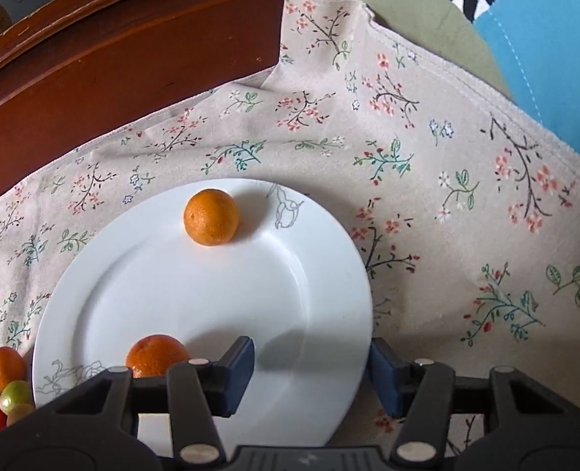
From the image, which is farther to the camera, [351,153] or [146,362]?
[351,153]

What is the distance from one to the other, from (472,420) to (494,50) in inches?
6.37

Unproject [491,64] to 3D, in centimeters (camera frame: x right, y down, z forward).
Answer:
(8.7, -7.8, 13.3)

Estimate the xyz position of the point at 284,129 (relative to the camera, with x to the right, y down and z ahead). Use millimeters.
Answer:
(-5, -88, 297)

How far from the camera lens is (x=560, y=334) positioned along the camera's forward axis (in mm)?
136

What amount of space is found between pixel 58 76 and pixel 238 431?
0.34 meters

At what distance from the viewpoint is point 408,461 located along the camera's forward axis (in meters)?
0.05

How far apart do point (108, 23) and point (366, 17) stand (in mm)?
219

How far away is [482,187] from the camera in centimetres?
17.0

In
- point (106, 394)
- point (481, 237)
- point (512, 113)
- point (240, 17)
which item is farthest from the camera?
point (240, 17)

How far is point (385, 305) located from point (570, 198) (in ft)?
0.35

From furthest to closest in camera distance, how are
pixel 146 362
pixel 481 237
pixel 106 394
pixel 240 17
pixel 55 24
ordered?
pixel 240 17 → pixel 55 24 → pixel 481 237 → pixel 146 362 → pixel 106 394

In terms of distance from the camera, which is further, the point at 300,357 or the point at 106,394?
the point at 300,357

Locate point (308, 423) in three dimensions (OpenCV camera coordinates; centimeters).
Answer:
(0.7, 7.8, 13.9)

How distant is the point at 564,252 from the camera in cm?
12.2

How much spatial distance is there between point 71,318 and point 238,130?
0.20 meters

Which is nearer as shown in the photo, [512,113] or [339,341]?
[512,113]

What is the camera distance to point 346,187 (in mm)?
241

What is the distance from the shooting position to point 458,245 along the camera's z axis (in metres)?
0.19

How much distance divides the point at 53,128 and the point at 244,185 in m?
0.24

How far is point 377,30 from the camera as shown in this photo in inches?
7.80

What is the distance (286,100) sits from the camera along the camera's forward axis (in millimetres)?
314

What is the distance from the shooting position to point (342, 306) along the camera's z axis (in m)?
0.17
